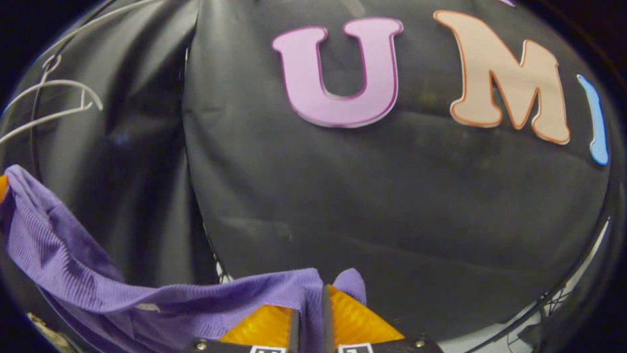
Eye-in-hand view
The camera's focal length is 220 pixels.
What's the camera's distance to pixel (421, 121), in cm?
36.6

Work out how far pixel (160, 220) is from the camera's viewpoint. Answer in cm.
50.3

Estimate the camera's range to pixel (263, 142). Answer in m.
0.503

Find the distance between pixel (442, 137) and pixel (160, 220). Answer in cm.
75.8

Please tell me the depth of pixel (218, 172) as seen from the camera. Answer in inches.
22.3

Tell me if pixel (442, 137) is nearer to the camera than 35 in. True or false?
true

